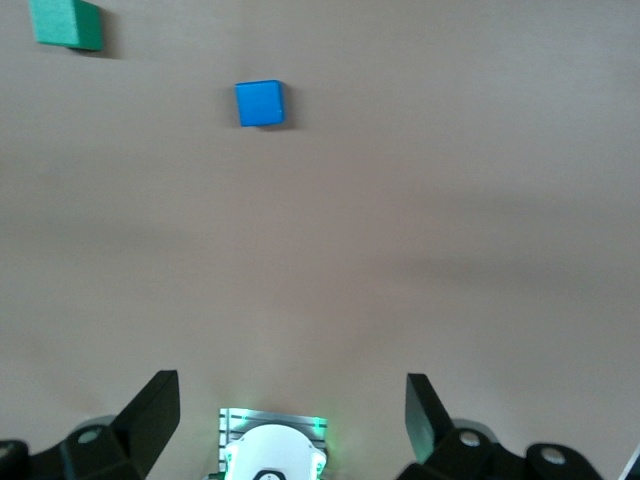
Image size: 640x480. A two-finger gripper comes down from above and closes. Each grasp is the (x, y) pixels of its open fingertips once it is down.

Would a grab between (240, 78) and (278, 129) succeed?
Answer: Yes

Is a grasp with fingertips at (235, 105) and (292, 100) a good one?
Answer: Yes

